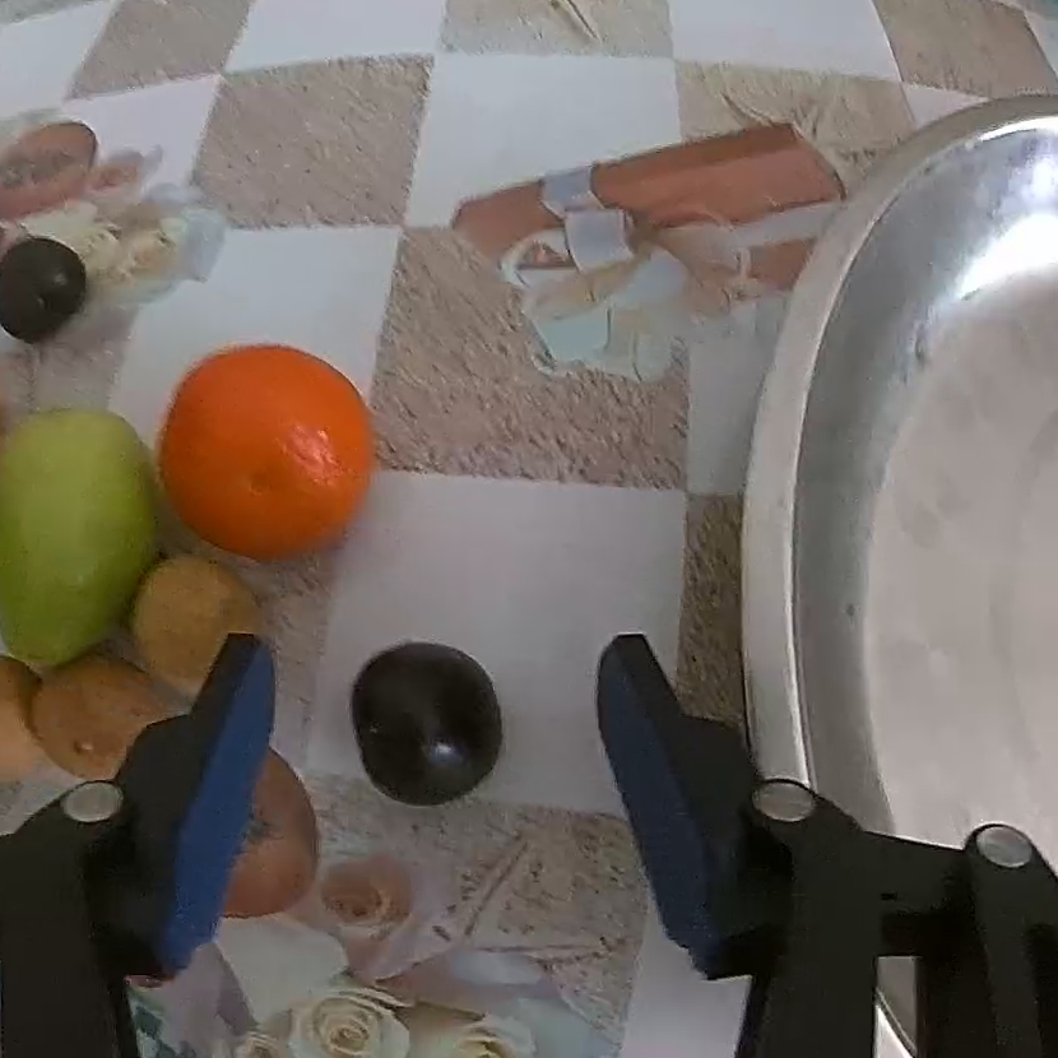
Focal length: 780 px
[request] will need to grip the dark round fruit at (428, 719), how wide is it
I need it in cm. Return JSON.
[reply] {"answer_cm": 2.3}
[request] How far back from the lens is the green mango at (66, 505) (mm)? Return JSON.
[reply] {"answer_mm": 130}
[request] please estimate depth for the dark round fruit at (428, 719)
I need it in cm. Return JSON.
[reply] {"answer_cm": 11.6}
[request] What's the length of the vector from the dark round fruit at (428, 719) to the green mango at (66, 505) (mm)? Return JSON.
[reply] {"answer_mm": 74}
